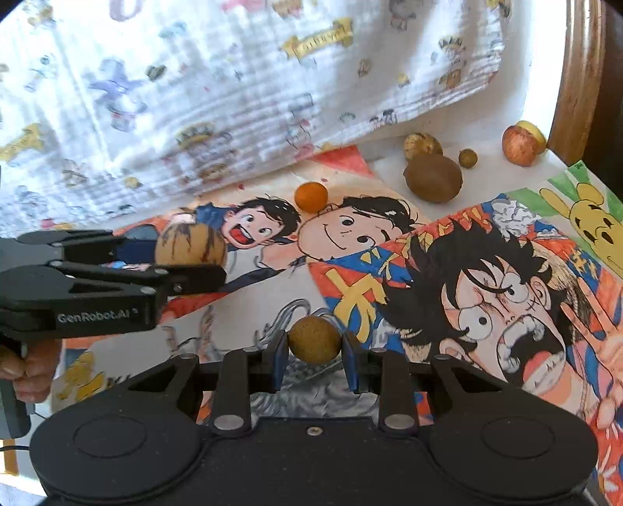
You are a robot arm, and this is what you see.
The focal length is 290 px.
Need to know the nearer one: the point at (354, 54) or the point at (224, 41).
point at (224, 41)
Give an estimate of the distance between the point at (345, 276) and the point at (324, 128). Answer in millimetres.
159
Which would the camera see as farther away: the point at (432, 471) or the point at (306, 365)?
point at (306, 365)
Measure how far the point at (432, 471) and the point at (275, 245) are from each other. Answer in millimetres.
236
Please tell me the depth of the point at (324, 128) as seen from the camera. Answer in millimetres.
274
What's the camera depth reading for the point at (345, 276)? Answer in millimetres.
226
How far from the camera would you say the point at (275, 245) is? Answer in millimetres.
262
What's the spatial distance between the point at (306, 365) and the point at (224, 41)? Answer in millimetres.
257
